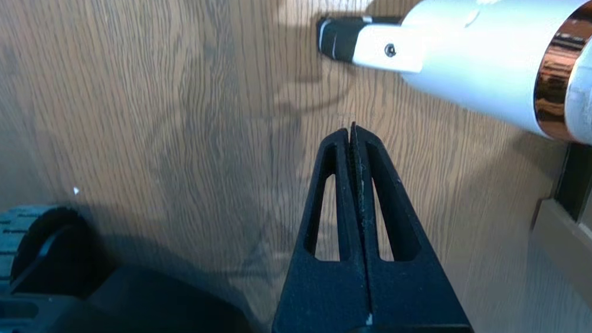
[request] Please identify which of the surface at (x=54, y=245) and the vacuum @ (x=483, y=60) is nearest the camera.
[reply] The vacuum @ (x=483, y=60)
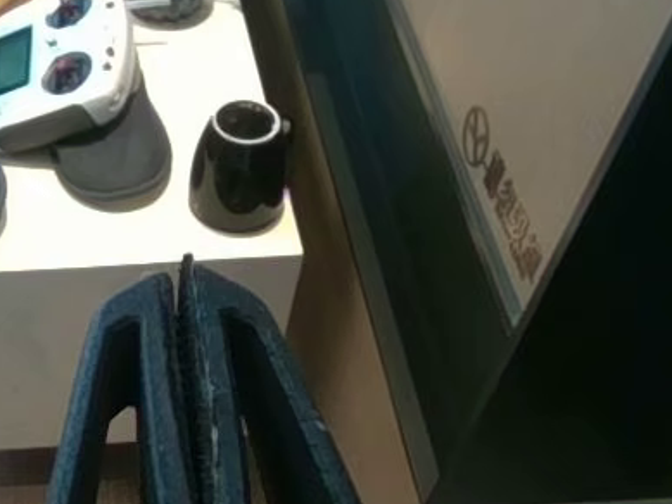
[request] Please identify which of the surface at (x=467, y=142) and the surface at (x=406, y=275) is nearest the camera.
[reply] The surface at (x=467, y=142)
